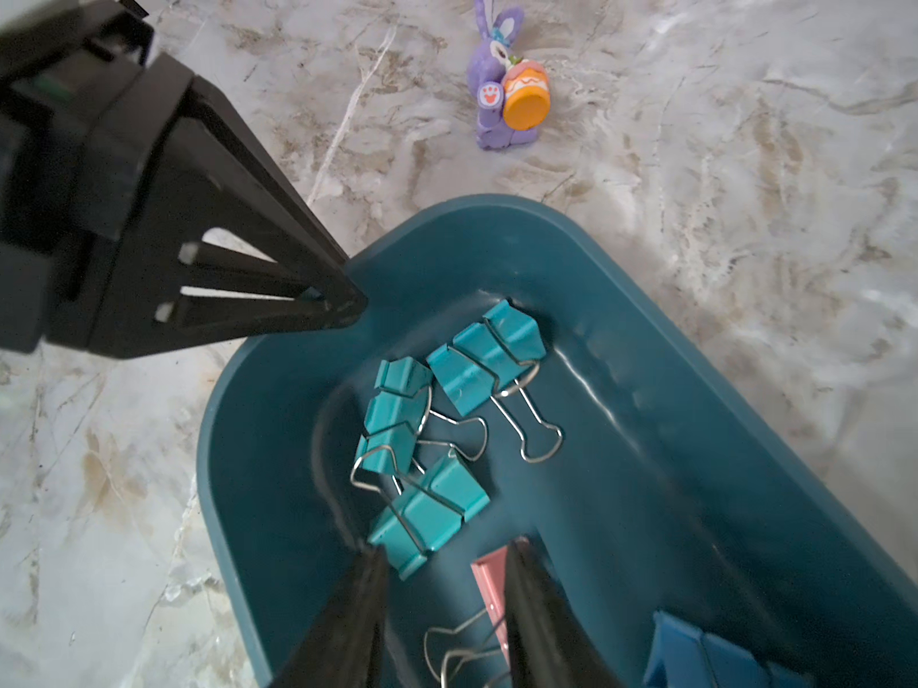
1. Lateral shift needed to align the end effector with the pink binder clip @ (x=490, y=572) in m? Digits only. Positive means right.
+0.017
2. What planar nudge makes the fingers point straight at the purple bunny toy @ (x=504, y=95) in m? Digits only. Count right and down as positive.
+0.030, -0.106
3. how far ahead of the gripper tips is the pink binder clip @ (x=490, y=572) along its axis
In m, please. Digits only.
0.039
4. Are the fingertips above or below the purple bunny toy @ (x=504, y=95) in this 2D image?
below
